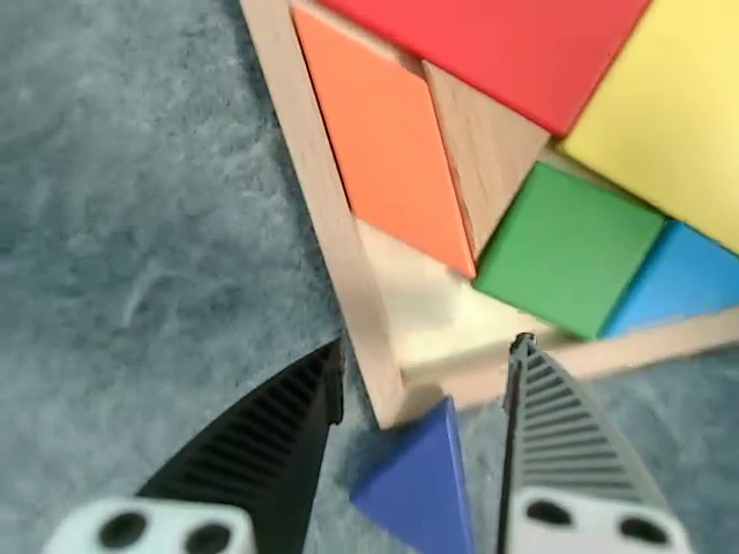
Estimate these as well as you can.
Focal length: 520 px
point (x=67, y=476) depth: 16.4 centimeters.
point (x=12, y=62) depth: 13.3 centimeters.
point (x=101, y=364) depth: 15.4 centimeters.
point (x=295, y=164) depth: 12.8 centimeters.
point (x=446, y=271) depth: 14.1 centimeters.
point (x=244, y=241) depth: 14.3 centimeters.
